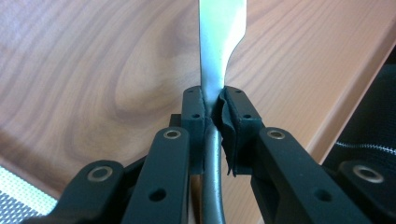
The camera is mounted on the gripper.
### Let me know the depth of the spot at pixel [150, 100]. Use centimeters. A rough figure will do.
12 centimeters

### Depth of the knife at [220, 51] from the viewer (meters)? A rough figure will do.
0.09 meters

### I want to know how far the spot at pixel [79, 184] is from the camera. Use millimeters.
55 millimeters

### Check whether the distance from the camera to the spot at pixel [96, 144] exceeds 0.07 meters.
Yes

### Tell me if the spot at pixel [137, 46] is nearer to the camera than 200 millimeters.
Yes

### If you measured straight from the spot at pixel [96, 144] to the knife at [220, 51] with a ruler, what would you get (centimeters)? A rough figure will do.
8 centimeters

